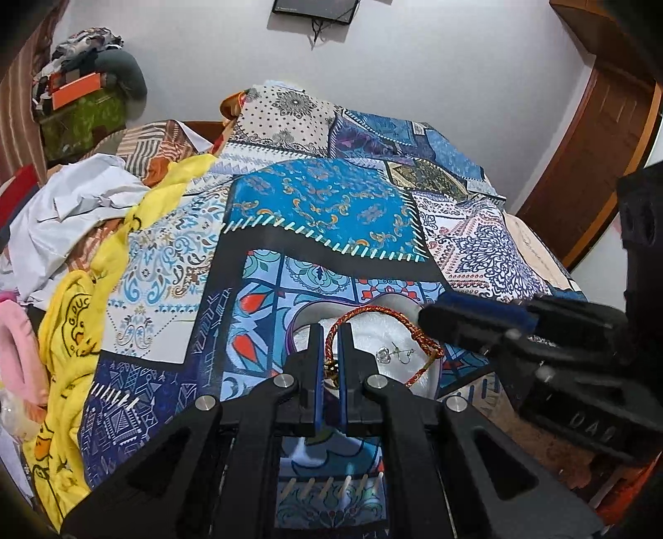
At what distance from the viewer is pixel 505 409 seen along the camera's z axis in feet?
0.38

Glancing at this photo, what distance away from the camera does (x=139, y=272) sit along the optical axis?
188 mm

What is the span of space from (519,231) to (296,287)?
0.41 m

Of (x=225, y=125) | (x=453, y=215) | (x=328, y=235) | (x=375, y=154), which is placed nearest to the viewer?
(x=328, y=235)

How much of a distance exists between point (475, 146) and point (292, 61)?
4.387 ft

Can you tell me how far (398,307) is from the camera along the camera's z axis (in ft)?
0.58

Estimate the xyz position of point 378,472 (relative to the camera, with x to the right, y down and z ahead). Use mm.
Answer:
(27, 119, 111)

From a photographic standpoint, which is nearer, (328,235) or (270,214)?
(270,214)

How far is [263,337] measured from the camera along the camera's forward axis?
16.3 centimetres

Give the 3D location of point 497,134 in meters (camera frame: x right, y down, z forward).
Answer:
(1.197, -0.968, 1.378)

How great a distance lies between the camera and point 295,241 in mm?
218

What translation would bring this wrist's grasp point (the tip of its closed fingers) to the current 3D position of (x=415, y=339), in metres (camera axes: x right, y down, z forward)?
(0.056, 0.013, 0.029)

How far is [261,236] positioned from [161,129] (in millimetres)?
844

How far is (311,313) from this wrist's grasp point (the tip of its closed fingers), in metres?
0.03

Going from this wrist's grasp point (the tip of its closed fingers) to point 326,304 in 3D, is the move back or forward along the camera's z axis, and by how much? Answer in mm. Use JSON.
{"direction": "forward", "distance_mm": 31}

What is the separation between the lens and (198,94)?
1.04 meters

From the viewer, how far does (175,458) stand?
0.04m

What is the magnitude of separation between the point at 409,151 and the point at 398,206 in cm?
46.0

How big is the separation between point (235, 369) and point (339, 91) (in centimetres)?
148.1

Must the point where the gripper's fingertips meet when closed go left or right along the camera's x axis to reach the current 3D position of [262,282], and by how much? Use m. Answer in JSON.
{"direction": "left", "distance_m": 0.051}

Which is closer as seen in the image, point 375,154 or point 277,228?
point 277,228

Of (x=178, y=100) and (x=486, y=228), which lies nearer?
(x=486, y=228)

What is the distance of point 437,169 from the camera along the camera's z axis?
52.1 cm

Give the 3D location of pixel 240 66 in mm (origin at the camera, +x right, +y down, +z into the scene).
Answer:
(-490, -1074, 985)

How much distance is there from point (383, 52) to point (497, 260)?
1399 millimetres

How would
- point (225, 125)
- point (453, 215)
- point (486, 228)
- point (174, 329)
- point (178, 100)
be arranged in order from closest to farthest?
point (174, 329)
point (486, 228)
point (453, 215)
point (225, 125)
point (178, 100)

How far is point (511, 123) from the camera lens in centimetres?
129.6
